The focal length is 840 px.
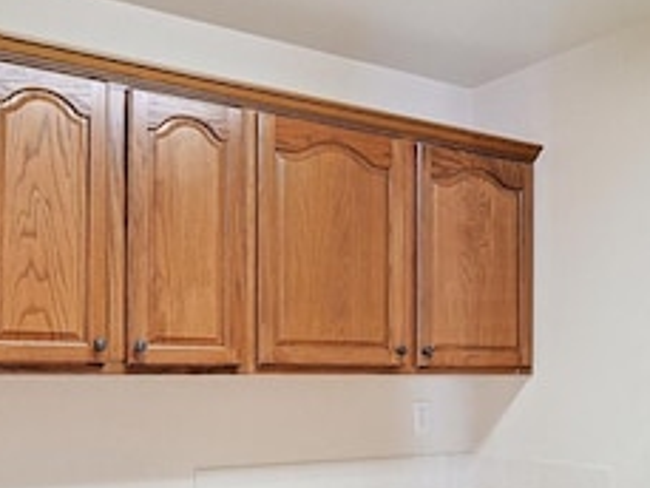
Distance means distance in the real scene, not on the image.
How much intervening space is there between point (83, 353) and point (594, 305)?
5.62 ft

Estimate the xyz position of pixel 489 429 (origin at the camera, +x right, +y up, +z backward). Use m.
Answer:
(0.63, -0.73, -3.19)

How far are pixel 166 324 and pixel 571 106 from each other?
65.3 inches

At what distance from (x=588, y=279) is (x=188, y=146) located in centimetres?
144

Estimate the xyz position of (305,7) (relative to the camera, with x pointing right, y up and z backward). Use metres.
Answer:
(-0.07, 0.69, -2.69)

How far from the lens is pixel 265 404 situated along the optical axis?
276 centimetres

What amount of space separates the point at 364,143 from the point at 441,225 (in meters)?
0.39

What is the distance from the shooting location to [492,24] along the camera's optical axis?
2.85 m

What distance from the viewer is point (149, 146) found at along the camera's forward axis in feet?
7.45

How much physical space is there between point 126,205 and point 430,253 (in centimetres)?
105

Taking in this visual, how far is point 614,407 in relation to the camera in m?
2.75

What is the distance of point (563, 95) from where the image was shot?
10.1ft

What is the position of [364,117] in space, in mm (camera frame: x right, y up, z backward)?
(117, 369, -2679)

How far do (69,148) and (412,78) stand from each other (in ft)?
5.13

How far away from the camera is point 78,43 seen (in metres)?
2.53

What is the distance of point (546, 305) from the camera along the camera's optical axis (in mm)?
3036

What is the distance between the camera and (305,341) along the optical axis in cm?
248

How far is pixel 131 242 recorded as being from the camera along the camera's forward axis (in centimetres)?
221

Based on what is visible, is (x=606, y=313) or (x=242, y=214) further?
(x=606, y=313)
